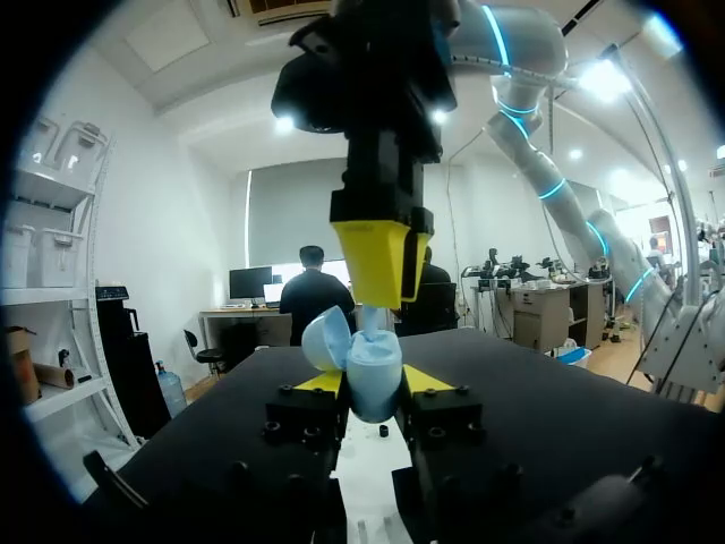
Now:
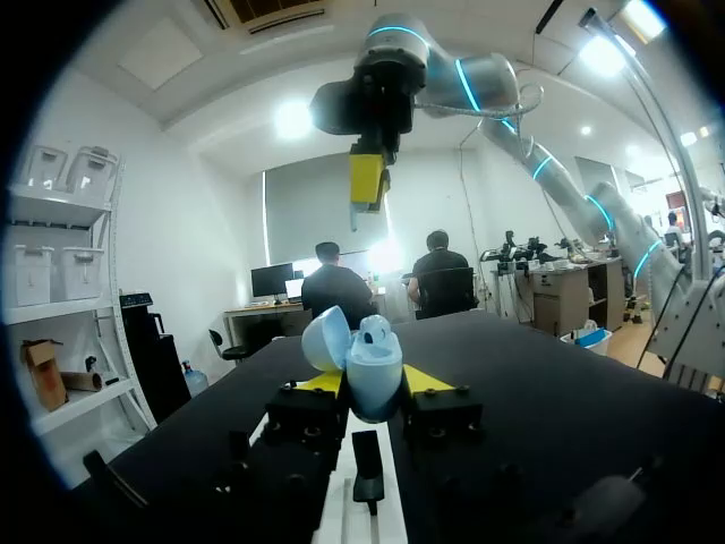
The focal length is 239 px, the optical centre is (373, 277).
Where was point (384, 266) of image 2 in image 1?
hidden
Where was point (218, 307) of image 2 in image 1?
[193, 307]
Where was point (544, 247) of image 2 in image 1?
[527, 266]
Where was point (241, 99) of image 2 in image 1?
[239, 93]
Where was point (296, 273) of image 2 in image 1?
[274, 277]
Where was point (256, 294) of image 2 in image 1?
[233, 296]
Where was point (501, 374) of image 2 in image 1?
[510, 394]
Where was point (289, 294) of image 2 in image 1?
[267, 298]
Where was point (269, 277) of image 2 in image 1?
[247, 279]
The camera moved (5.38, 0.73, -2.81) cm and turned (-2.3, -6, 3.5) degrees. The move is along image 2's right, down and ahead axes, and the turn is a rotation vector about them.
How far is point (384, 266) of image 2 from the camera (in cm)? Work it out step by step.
In image 1: hidden, so can't triangulate
Depth ~ 273.0 cm
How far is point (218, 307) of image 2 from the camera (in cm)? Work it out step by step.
In image 1: (193, 307)
Lens distortion: too large to triangulate
Depth ~ 207.5 cm
